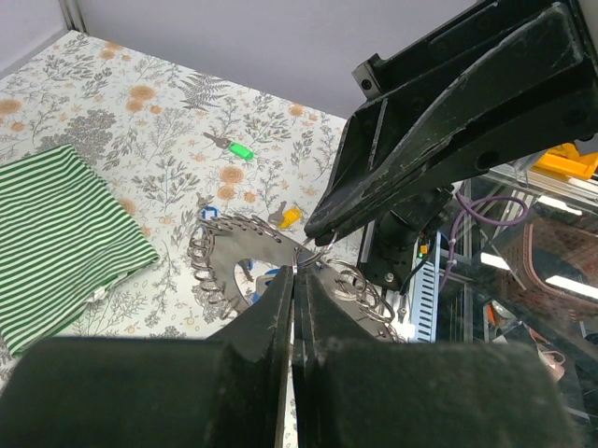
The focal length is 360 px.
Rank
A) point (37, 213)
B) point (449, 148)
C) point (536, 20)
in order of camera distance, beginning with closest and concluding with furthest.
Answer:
1. point (536, 20)
2. point (449, 148)
3. point (37, 213)

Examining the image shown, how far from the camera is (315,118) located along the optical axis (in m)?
0.750

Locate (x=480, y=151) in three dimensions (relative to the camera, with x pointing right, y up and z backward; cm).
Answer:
(7.5, 3.2, -15.1)

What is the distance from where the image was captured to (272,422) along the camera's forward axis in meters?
0.067

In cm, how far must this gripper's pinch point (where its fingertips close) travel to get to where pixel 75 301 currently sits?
40.6

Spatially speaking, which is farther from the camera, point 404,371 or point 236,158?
point 236,158

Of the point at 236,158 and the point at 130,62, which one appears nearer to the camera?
the point at 236,158

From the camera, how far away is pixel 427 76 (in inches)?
6.47

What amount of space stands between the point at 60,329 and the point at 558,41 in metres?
0.525

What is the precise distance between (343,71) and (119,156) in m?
0.460

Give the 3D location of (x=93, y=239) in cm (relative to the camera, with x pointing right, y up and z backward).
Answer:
(-28.8, -1.5, -50.0)

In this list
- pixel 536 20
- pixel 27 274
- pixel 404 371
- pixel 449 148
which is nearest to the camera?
pixel 404 371

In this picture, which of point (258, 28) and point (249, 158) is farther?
point (258, 28)

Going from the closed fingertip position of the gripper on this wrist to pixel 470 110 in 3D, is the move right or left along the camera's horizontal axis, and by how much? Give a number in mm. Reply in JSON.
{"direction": "right", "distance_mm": 71}

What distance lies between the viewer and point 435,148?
0.490ft

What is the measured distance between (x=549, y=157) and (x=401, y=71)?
757mm

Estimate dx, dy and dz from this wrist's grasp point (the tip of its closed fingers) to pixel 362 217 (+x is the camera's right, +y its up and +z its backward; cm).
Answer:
(3.0, 2.4, -1.0)

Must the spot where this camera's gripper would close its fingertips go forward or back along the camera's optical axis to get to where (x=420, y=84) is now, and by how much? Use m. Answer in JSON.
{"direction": "forward", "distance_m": 0.018}

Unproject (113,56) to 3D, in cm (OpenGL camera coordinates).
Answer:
(-38.9, 35.7, -74.3)

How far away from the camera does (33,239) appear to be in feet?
1.588

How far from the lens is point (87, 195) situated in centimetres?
53.2

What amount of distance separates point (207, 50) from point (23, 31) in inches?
13.61

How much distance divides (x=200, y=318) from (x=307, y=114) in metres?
0.473

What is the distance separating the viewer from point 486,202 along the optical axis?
28.38 inches

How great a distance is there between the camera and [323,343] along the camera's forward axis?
7.2cm

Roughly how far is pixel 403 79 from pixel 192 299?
402mm

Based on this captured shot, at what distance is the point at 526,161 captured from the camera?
2.507 ft
